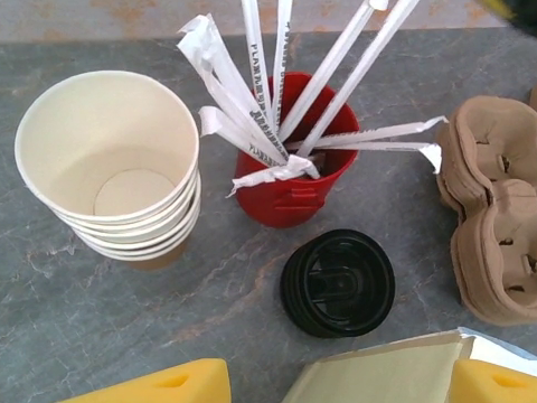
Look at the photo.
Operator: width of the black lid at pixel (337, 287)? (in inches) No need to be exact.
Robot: 4 in
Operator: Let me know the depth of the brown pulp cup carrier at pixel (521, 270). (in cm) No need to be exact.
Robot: 42 cm
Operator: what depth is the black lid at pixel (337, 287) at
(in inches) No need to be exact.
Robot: 15 in
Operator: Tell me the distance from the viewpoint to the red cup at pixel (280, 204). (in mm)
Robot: 362 mm
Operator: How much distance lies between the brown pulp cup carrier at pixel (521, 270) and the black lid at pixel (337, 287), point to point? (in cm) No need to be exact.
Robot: 18 cm
